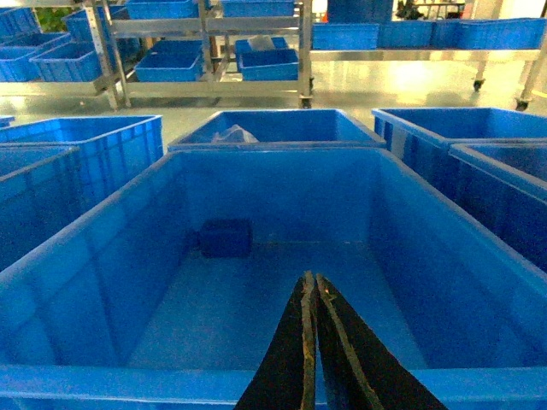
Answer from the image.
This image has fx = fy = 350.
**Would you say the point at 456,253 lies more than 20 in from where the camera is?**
nope

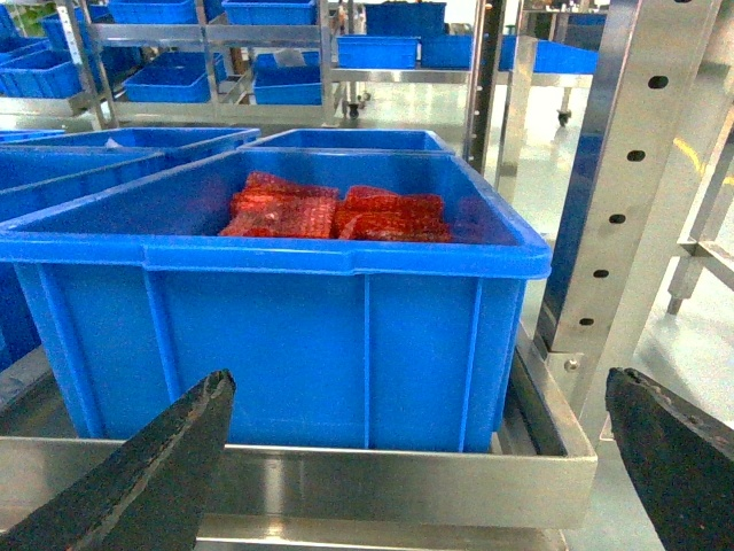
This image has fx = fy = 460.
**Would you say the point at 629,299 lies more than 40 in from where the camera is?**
nope

